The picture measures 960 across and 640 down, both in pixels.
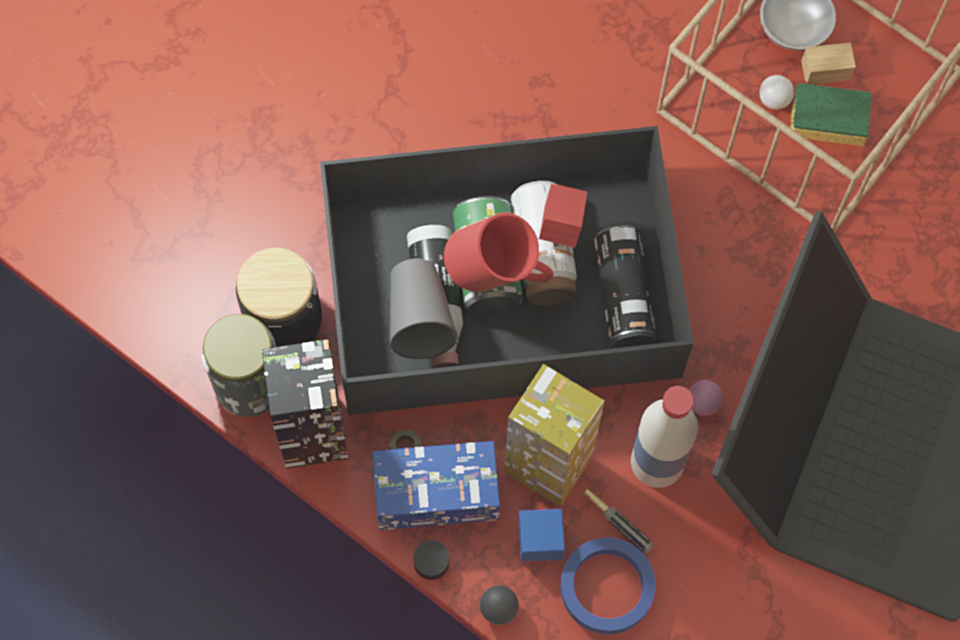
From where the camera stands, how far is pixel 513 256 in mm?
2287

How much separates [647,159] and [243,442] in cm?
56.6

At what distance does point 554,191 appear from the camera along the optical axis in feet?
7.57

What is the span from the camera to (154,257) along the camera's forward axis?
2386mm

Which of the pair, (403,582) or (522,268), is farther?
(403,582)

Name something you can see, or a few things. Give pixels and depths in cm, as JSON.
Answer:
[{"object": "can", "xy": [625, 286], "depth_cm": 231.9}, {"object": "cap", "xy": [431, 560], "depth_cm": 224.5}]

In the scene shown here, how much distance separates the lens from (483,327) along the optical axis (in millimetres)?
2358

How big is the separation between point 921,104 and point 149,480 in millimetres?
1259

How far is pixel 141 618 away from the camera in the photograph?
2.92m

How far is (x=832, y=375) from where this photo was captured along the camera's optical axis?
7.575 ft

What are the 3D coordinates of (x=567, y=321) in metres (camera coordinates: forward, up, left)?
(2.361, -0.002, -0.100)

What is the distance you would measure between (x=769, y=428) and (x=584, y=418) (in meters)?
0.22

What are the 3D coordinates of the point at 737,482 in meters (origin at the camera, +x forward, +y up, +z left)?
(2.154, -0.169, -0.268)

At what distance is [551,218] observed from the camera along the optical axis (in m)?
2.28

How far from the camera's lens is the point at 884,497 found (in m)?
2.28

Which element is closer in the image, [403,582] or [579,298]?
[579,298]

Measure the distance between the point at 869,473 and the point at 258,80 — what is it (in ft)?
2.78

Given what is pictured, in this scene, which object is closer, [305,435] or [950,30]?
[305,435]
